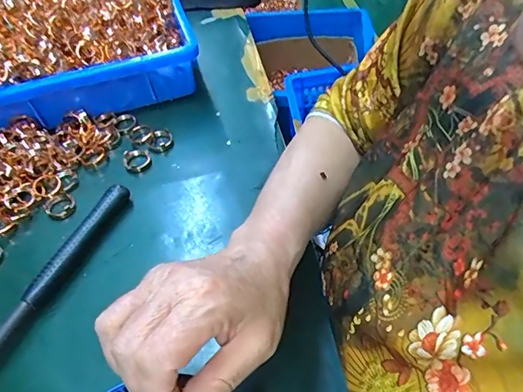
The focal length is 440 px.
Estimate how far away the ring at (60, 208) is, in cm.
42.7
